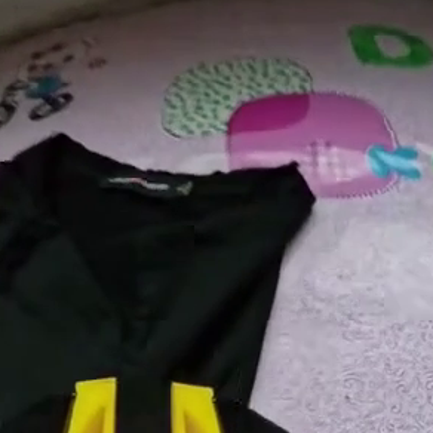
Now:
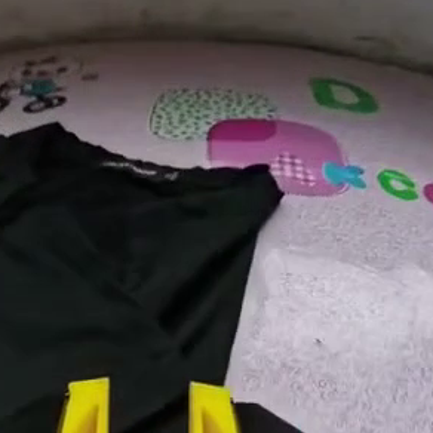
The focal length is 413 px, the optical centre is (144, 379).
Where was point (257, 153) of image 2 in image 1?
[286, 143]
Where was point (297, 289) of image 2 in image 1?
[327, 332]
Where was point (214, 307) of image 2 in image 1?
[228, 364]
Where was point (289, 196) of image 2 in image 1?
[323, 201]
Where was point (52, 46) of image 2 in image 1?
[58, 29]
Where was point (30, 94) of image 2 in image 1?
[36, 95]
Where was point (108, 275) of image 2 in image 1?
[116, 327]
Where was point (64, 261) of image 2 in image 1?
[72, 313]
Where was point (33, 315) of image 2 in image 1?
[43, 379]
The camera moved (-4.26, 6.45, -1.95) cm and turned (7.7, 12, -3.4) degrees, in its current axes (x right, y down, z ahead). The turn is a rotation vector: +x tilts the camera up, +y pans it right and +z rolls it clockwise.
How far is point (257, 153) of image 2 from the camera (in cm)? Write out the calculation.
Match in image 1: (286, 143)
Lens distortion: too large to triangulate
Depth by eye ≈ 30.7 cm
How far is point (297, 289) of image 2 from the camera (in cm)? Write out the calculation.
Match in image 1: (327, 332)
Lens distortion: too large to triangulate
Depth by eye ≈ 24.7 cm
